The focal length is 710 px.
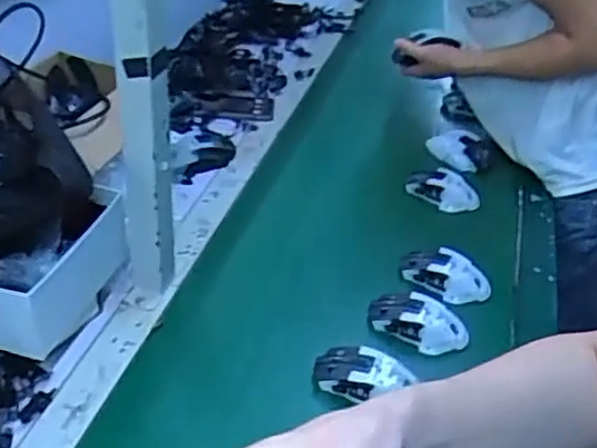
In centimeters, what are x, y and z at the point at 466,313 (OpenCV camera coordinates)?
(20.4, 10.9, 86.7)

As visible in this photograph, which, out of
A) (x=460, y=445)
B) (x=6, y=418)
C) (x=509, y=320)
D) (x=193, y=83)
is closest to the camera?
(x=460, y=445)

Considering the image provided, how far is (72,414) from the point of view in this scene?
28.00 inches

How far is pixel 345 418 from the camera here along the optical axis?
273mm

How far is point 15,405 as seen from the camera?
0.711 m

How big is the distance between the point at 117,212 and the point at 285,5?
89.0 centimetres

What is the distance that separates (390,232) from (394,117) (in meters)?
0.282

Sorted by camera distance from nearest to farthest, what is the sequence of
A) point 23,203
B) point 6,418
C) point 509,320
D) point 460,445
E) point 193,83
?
point 460,445
point 23,203
point 6,418
point 509,320
point 193,83

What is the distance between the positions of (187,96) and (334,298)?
50.1 centimetres

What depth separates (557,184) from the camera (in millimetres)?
1040

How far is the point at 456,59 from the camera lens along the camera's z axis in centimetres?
104.5

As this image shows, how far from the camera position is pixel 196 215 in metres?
0.999

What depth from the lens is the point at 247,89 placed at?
1303mm

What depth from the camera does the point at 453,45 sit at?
3.512 feet

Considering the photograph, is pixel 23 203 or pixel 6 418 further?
pixel 6 418

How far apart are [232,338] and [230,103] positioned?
53.5 centimetres

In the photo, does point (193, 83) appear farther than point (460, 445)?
Yes

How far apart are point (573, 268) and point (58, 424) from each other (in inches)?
28.66

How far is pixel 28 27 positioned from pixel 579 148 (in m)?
0.739

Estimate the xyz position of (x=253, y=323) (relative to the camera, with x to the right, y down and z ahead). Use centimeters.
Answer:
(-5.6, 12.4, 88.6)

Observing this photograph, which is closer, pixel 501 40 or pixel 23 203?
pixel 23 203

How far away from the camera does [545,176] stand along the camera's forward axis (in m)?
1.054

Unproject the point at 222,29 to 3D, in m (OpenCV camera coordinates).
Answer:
(-0.159, -0.404, 1.485)
